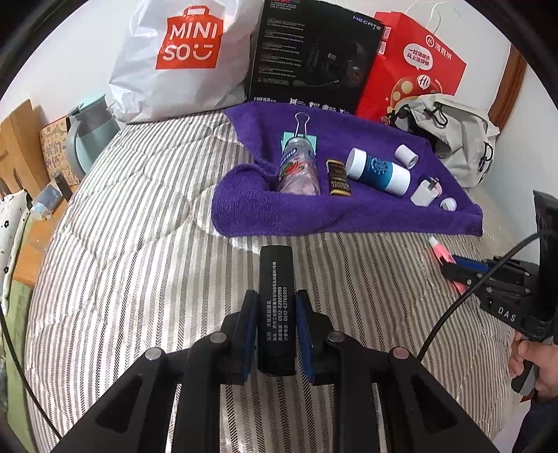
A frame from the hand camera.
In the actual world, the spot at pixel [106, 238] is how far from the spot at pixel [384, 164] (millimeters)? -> Approximately 288 millimeters.
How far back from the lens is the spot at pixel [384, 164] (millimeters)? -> Approximately 203 millimeters.
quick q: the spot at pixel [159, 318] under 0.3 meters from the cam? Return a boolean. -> True
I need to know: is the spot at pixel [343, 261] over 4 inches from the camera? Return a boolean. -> True
